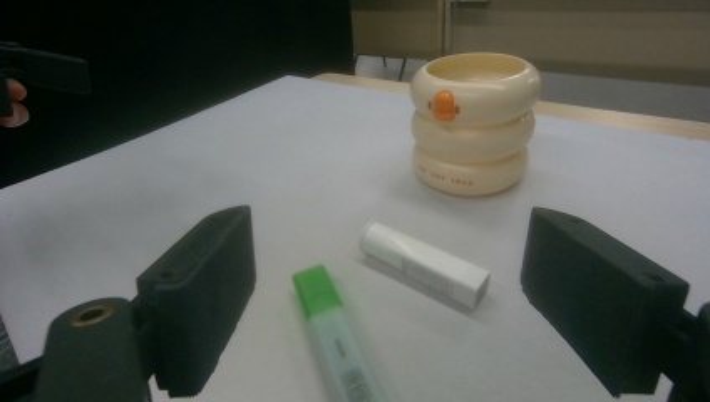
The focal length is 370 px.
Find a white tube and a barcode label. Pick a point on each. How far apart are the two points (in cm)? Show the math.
White tube: pixel (427, 263), depth ~ 23.3 cm
Barcode label: pixel (355, 381), depth ~ 18.3 cm
Gap across the image ~ 6.8 cm
Depth gap = 23.3 - 18.3 = 5.0 cm
Total distance = sqrt(gap across the image**2 + depth gap**2) = sqrt(6.8**2 + 5.0**2) = 8.4 cm
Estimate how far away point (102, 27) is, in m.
0.76
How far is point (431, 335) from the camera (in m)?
0.21
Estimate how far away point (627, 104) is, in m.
2.01
